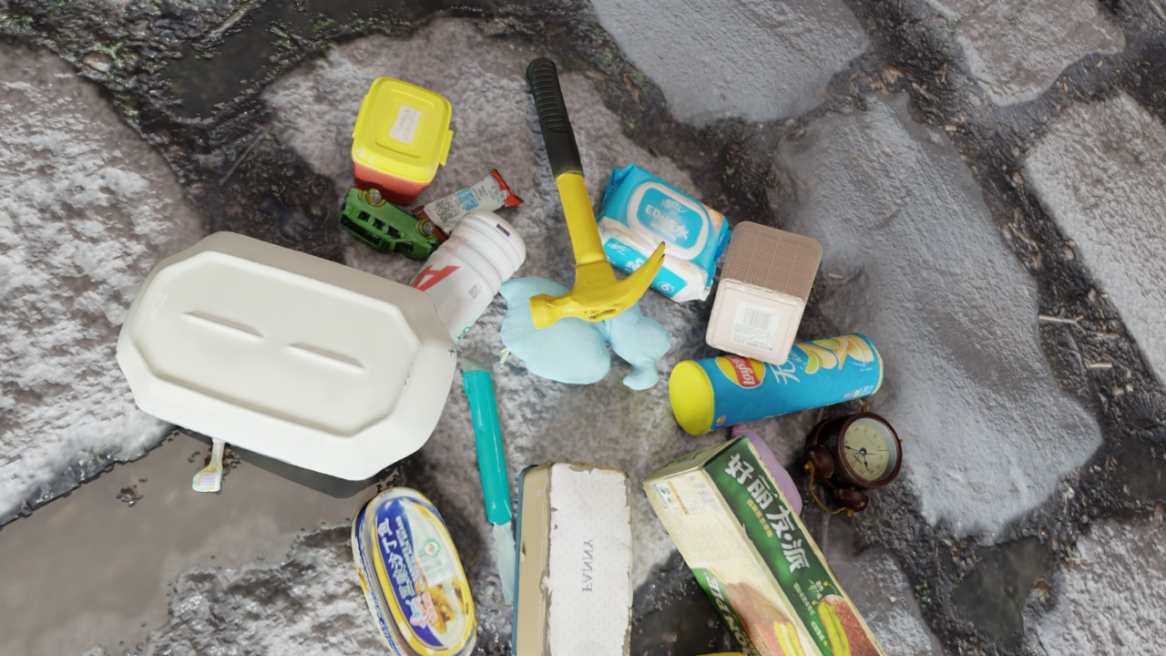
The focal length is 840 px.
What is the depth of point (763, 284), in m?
0.756
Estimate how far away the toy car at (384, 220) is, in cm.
74.3
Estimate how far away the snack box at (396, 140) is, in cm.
74.8
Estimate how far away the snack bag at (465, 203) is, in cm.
78.6
